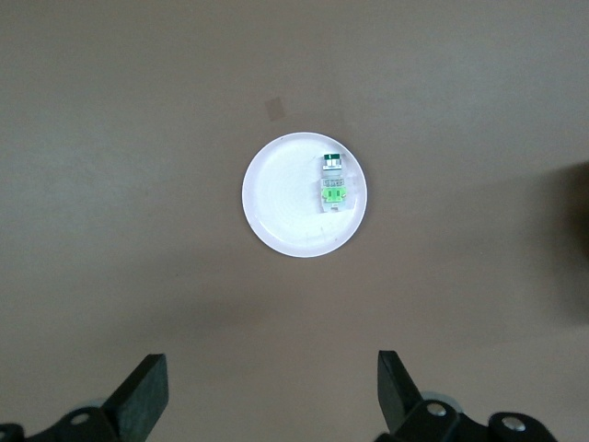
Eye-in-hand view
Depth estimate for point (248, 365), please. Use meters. 0.589
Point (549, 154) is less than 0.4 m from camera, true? No.
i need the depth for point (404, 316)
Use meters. 0.570
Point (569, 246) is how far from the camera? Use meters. 0.547
